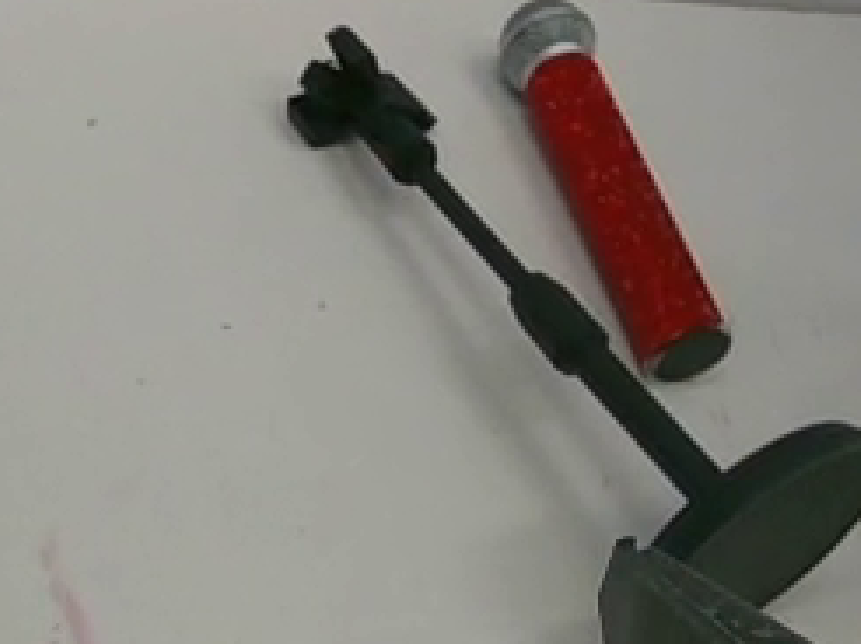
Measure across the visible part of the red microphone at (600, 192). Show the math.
True size ≈ 4.0 cm
Edges: (573, 205), (650, 171)
Apparent size = √((650 − 573)² + (205 − 171)²) = 84 px
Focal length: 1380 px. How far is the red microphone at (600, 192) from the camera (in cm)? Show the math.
Distance from the camera = focal length × true size ÷ apparent size = 1380 × 4.0 ÷ 84 = 65.7 cm
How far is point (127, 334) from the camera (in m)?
0.545
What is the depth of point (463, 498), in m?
0.542
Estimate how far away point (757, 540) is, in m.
0.474
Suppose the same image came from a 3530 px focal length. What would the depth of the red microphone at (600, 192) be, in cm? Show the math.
Distance from the camera = focal length × true size ÷ apparent size = 3530 × 4.0 ÷ 84 = 168.1 cm
